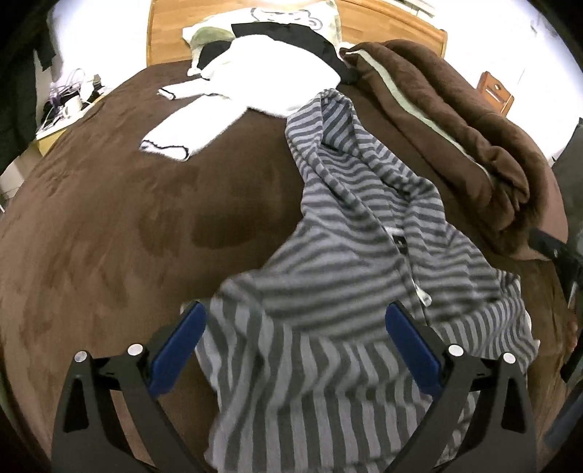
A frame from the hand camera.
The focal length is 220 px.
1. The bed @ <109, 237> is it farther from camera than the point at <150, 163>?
No.
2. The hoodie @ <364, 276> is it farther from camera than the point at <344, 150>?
No.
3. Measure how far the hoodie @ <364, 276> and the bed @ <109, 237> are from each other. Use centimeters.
Approx. 29.3 cm.
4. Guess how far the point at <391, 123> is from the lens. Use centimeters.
Approx. 50.2 cm.
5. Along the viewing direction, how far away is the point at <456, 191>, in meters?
Approx. 0.351 m.
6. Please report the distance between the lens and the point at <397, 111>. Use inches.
Approx. 18.7 in.
